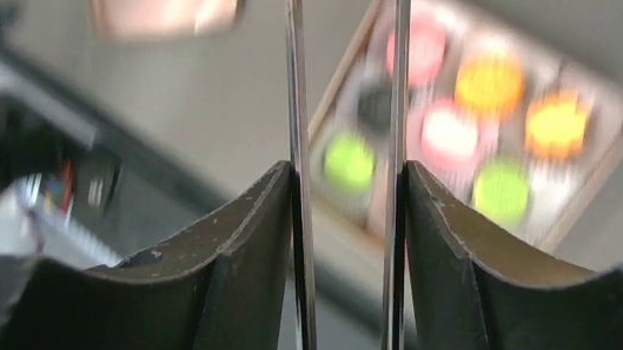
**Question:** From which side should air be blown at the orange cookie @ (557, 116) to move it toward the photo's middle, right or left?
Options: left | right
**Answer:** right

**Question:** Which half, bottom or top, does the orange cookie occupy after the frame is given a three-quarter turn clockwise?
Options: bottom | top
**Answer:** top

